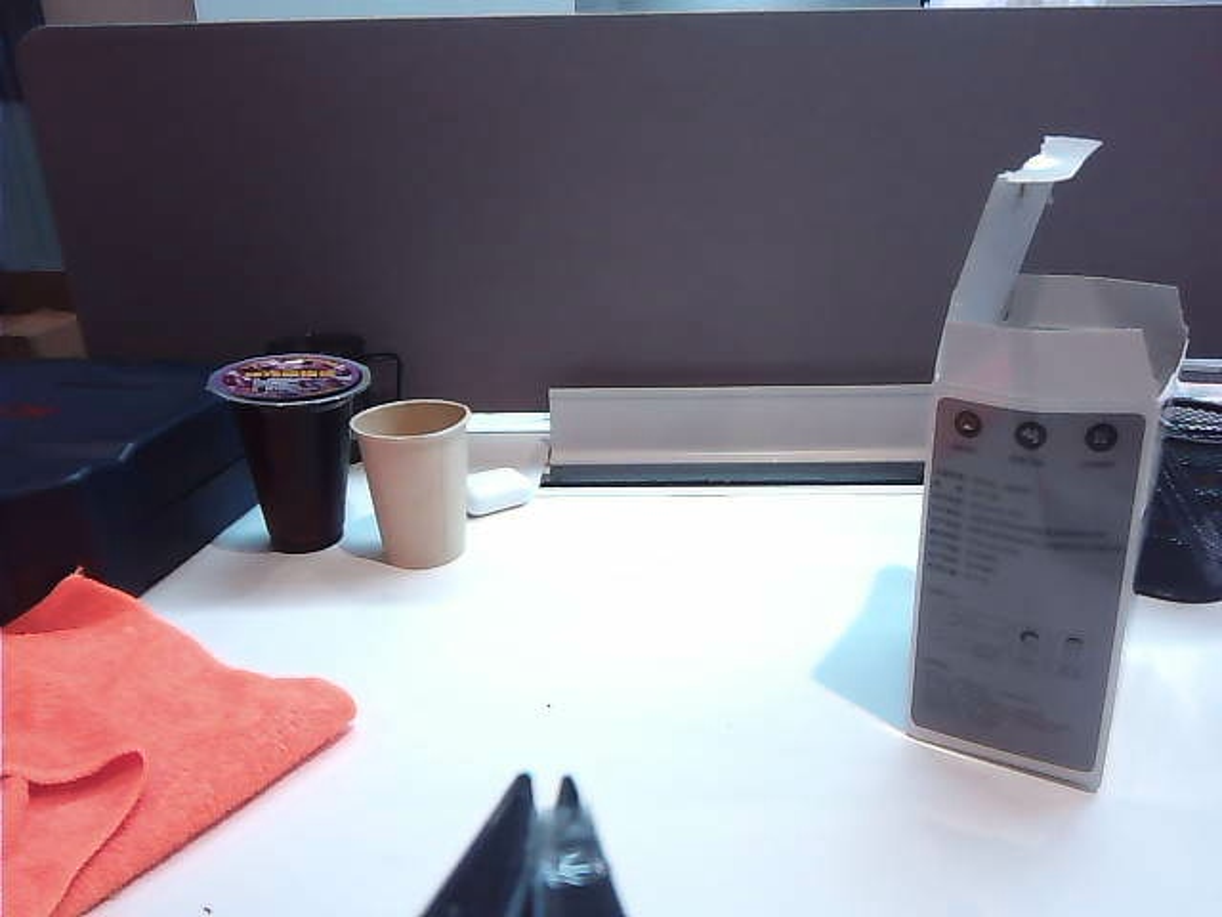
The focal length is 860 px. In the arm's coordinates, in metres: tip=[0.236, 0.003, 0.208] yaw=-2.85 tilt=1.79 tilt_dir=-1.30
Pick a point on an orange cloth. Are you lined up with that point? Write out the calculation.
Orange cloth: at (138, 740)
Where the gripper would land if lowered straight down: below the image
Offset right in the image ≈ -0.214 m
Offset up in the image ≈ 0.251 m
Image right, in the arm's axes = (cos(yaw), sin(yaw)) = (cos(-2.85), sin(-2.85)) = (-0.958, -0.287)
Image up, in the arm's axes = (-sin(yaw), cos(yaw)) = (0.287, -0.958)
Move = offset right × image right + offset up × image up = -0.214 × (-0.958, -0.287) + 0.251 × (0.287, -0.958) = (0.277, -0.179) m
Goal = tip + move = (0.236, 0.003) + (0.277, -0.179) = (0.513, -0.176) m
Distance to move = √(0.277² + (-0.179)²) = 0.330 m
Lined up (within 0.02 m)? 0.330 ≥ 0.02, so no
